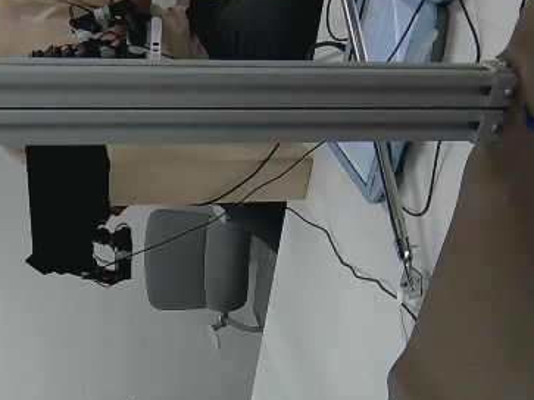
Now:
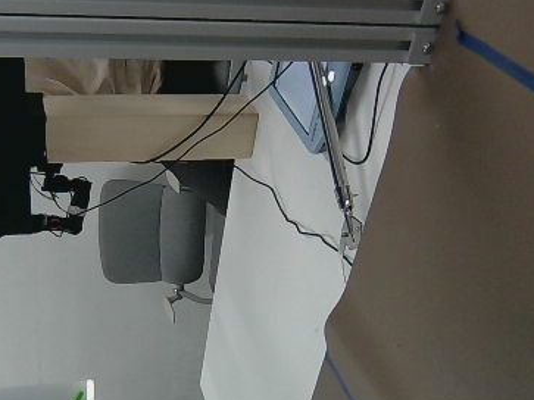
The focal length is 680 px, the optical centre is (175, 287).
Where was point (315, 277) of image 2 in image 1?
[372, 320]
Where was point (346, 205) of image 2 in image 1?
[405, 256]
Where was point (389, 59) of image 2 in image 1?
[457, 138]
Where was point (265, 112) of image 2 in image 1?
[320, 158]
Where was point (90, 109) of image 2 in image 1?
[150, 156]
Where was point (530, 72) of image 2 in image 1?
out of view
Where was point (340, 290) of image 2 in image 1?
[401, 338]
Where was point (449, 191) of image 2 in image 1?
[517, 262]
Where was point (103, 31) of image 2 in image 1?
[198, 121]
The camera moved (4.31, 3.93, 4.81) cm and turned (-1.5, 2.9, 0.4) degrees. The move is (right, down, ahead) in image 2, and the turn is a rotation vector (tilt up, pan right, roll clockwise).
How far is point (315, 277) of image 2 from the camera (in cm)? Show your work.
Match in image 1: (372, 320)
Lens distortion: small
With the camera's turn undone = (372, 320) rotated by (1.5, -2.9, -0.4) degrees = (335, 301)
Shift in y = 301 - 277 = 24 px
Pixels from centre = 301 - 287 = 14 px
Depth = (focal length * move down - pixels from centre * move ahead) / shift = (680 * 3.93 - 14 * 4.81) / 24 = (2672.4 - 67.34) / 24 = 2605.06 / 24 = 108.5 cm
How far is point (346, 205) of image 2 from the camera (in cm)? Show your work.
Match in image 1: (405, 256)
Lens distortion: small
With the camera's turn undone = (405, 256) rotated by (1.5, -2.9, -0.4) degrees = (367, 237)
Shift in y = 237 - 205 = 32 px
Pixels from centre = 237 - 287 = -50 px
Depth = (focal length * move down - pixels from centre * move ahead) / shift = (680 * 3.93 - (-50) * 4.81) / 32 = (2672.4 - (-240.5)) / 32 = 2912.9 / 32 = 91.0 cm
